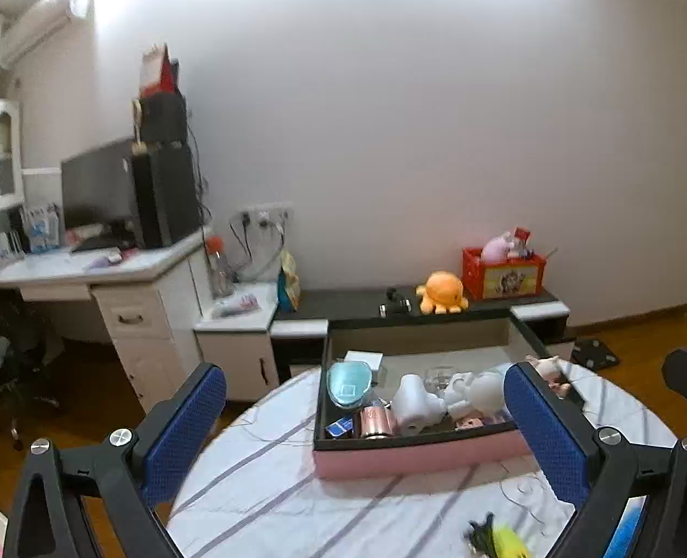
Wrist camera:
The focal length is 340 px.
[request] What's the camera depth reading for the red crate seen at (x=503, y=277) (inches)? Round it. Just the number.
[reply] 49
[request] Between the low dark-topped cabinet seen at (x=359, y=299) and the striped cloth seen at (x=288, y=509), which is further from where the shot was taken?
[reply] low dark-topped cabinet
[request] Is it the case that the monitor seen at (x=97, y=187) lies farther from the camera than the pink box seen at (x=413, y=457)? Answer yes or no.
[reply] Yes
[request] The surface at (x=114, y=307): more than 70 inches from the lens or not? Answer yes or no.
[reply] No
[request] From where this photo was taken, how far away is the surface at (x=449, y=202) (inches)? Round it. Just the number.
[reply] 53
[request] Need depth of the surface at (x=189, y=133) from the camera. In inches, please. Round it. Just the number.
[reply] 49
